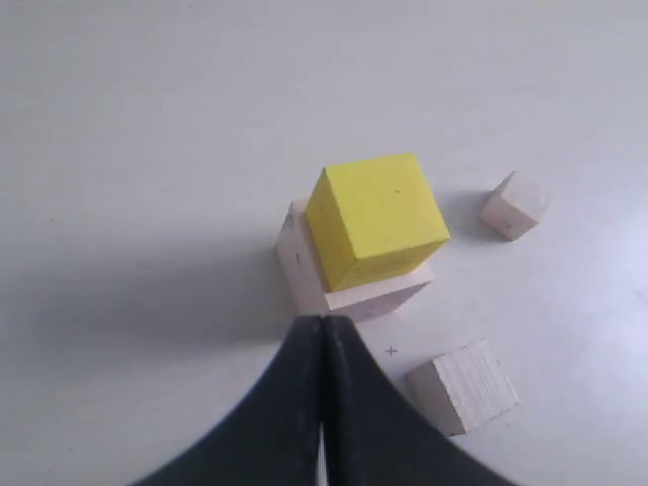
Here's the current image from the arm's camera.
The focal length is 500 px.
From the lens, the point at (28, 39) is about 443 mm away.
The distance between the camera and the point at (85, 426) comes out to 325 mm.
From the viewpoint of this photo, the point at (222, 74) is 476 mm away.
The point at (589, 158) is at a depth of 539 mm.
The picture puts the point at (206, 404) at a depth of 347 mm.
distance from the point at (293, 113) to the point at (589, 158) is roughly 323 mm
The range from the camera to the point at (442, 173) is 485 mm.
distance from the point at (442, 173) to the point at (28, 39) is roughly 395 mm
